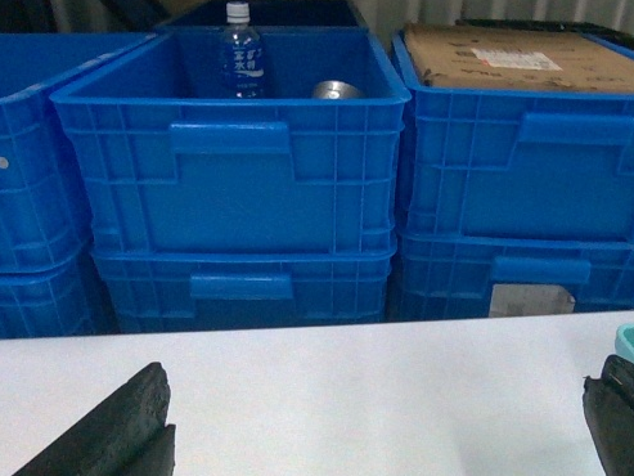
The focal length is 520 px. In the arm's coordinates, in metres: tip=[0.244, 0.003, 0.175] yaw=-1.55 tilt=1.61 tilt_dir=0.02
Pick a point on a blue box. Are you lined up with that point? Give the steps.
Blue box: at (194, 169)
Where the gripper would land if lowered vertically: below the picture
Gap right in the picture ≈ -0.140 m
Gap up in the picture ≈ 0.379 m
Picture right, in the arm's axes = (cos(yaw), sin(yaw)) = (cos(-1.55), sin(-1.55)) = (0.021, -1.000)
Picture up, in the arm's axes = (-sin(yaw), cos(yaw)) = (1.000, 0.021)
Move = gap right · picture right + gap up · picture up = -0.140 · (0.021, -1.000) + 0.379 · (1.000, 0.021) = (0.376, 0.148) m
New position = tip + move = (0.244, 0.003) + (0.376, 0.148) = (0.620, 0.151) m
Distance to move = √(0.376² + 0.148²) = 0.404 m
Lined up (within 0.02 m)? 0.404 ≥ 0.02, so no
